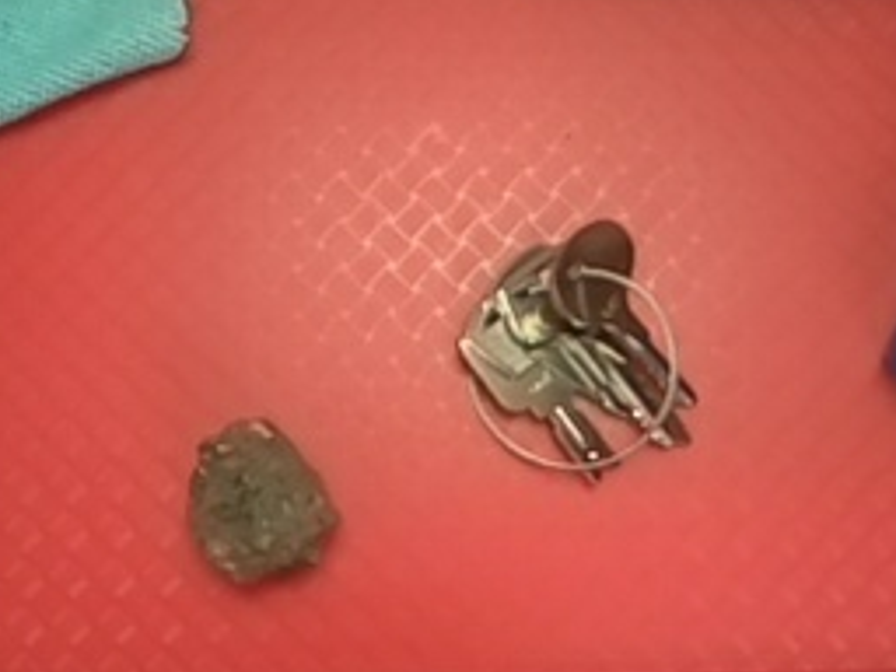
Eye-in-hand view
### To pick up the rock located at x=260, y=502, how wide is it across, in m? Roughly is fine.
0.03

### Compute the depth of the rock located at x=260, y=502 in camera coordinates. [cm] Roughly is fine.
26

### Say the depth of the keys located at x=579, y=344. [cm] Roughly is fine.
28

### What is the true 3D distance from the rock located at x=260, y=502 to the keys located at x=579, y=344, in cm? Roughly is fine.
9

